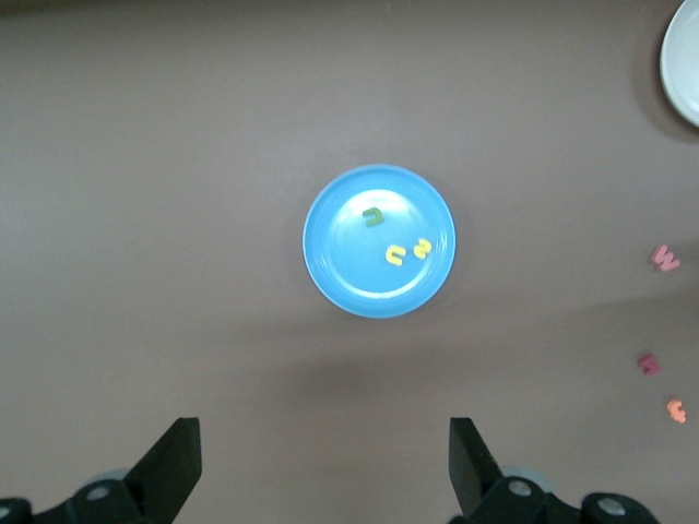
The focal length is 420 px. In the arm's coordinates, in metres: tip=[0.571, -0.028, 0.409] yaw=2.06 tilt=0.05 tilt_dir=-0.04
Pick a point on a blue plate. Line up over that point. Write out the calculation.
Blue plate: pixel (347, 275)
Spot straight below the gripper: (352, 274)
Error right in the image ≈ -0.006 m
Error up in the image ≈ -0.001 m
Image right, in the arm's axes = (cos(yaw), sin(yaw)) = (cos(2.06), sin(2.06)) = (-0.470, 0.883)
Image up, in the arm's axes = (-sin(yaw), cos(yaw)) = (-0.883, -0.470)
Move = error right × image right + error up × image up = -0.006 × (-0.470, 0.883) + (-0.001) × (-0.883, -0.470) = (0.004, -0.005) m
New position = tip + move = (0.571, -0.028) + (0.004, -0.005) = (0.575, -0.033) m
Distance to move = √(0.004² + (-0.005)²) = 0.006 m
Lined up already (within 0.02 m)? 0.006 < 0.02, so yes
